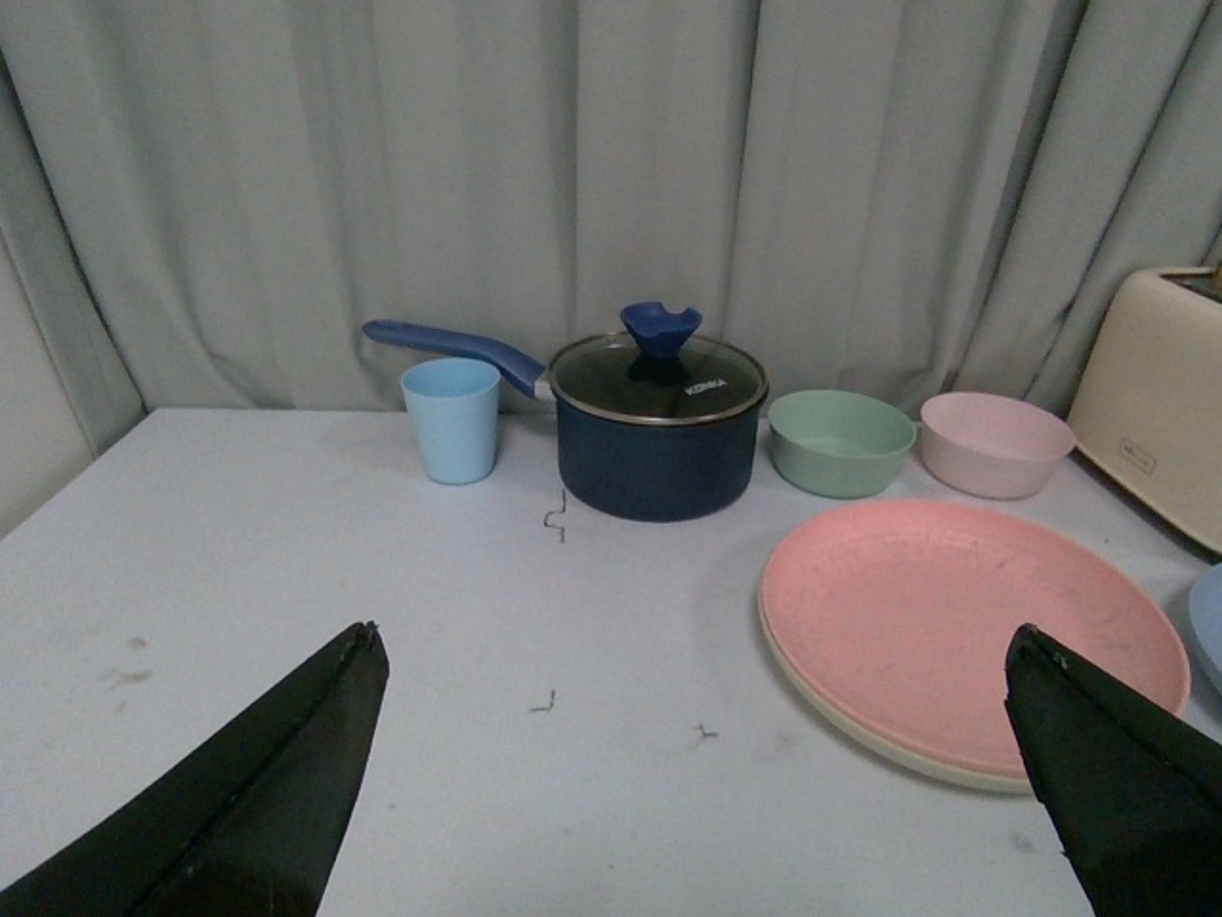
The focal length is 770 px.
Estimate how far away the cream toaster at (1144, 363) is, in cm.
61.7
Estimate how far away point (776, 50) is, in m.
0.522
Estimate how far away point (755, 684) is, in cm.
43.6
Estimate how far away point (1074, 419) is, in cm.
67.2
